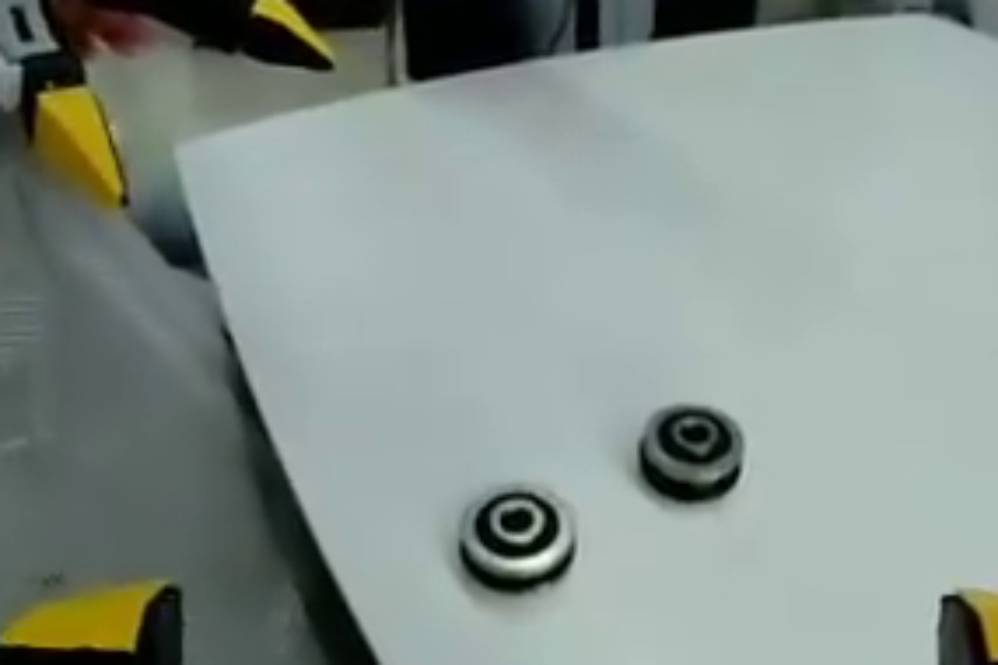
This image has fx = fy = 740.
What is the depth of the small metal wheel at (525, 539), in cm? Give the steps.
True size ≈ 4.0 cm
Edge pixels: (463, 539), (576, 539)
Size in the image = 576 - 463 = 113 px
Distance = focal length · true size / size in the image = 740 · 4.0 / 113 = 26.2 cm
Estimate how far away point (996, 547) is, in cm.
25.4
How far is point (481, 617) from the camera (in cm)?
23.8
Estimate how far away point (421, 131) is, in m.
0.605
